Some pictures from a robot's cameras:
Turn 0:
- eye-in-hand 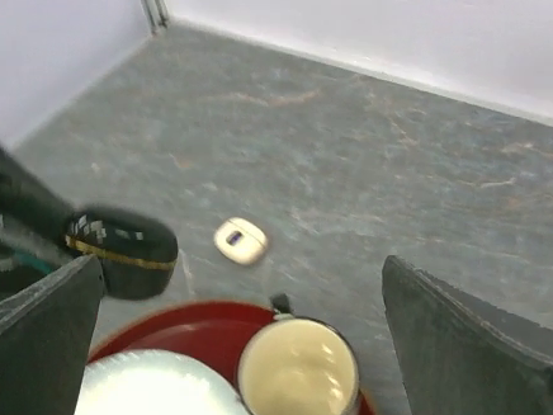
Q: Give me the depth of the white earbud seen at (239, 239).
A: About 52.6 centimeters
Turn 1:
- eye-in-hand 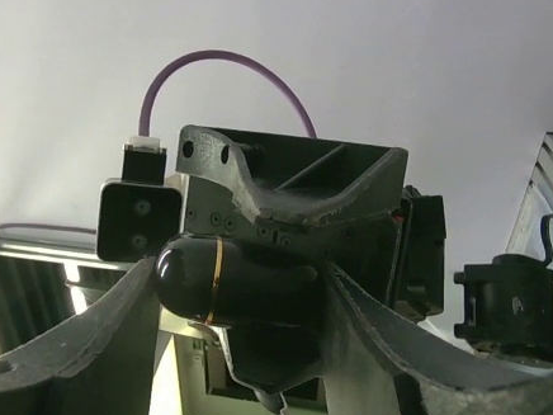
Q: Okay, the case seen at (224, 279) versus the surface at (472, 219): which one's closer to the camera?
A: The case seen at (224, 279)
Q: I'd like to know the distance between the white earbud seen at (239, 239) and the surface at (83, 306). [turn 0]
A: About 39.6 centimeters
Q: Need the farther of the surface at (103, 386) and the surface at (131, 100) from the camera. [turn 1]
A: The surface at (131, 100)
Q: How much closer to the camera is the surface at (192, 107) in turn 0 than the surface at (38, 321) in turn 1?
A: 272.2 centimeters
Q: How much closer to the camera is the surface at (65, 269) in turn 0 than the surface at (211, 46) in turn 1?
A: 54.7 centimeters
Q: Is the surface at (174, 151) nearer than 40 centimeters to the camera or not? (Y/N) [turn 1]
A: N
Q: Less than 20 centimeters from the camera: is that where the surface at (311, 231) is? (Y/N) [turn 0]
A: N
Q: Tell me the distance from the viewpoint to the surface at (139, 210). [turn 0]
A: About 59.7 centimeters
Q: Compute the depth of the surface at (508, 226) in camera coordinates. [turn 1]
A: About 76.9 centimeters
